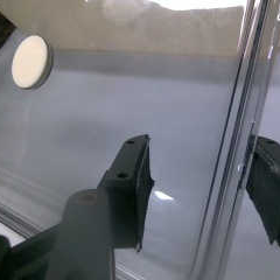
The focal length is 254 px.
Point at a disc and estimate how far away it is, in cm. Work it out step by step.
Pixel: (32, 62)
Opposite edges: (24, 87), (41, 37)
Size in pixels = √((41 − 24)² + (87 − 37)²) = 53 px
Actual size ≈ 5.5 cm
Depth = focal length × actual size ÷ size in pixels = 254 × 5.5 ÷ 53 = 26.4 cm
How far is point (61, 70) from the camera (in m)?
0.262
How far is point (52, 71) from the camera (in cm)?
26.7
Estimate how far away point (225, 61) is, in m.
0.200
